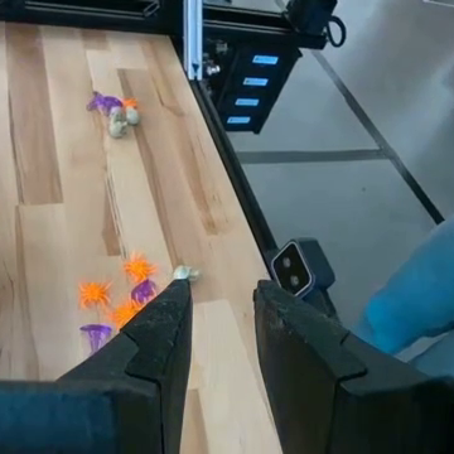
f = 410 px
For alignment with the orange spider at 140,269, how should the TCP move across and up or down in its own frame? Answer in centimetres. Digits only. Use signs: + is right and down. -5.5, 10.4
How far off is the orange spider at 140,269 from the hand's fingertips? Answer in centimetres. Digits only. 26.5
